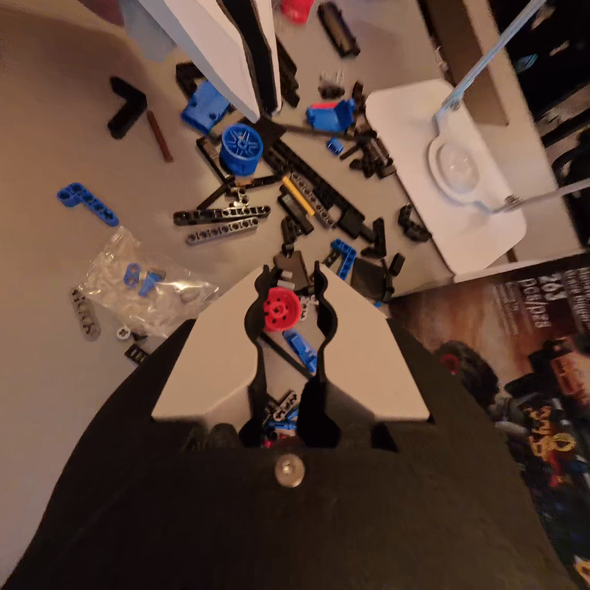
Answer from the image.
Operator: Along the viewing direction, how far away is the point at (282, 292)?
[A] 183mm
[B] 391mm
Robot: [A] 183mm
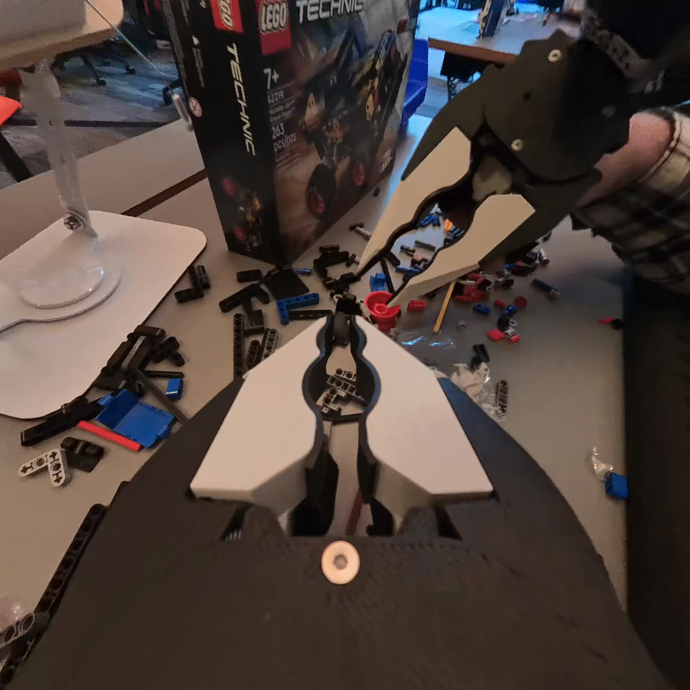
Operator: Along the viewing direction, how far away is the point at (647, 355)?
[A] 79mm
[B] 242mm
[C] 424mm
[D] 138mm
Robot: [B] 242mm
